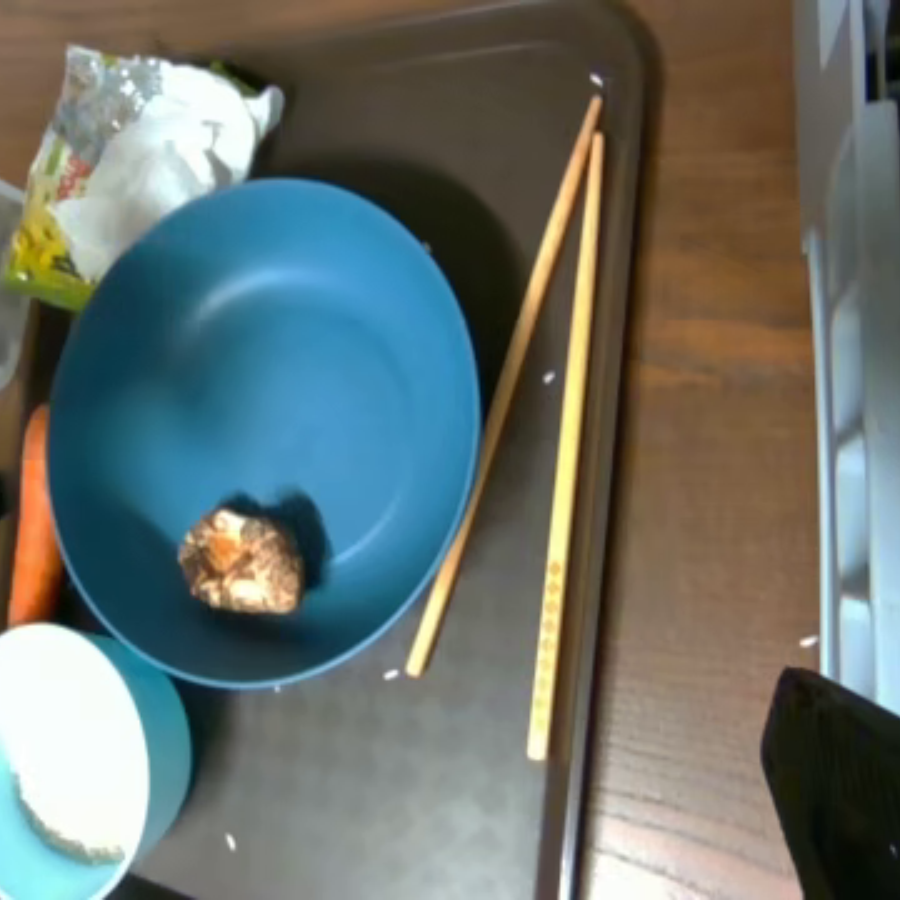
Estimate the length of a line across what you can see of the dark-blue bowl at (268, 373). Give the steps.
Real size ≈ 20.0 cm
Edge pixels: (263, 181), (263, 686)
Size in the image = 686 - 181 = 505 px
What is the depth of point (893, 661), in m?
0.179
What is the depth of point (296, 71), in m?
0.389
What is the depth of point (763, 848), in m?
0.270
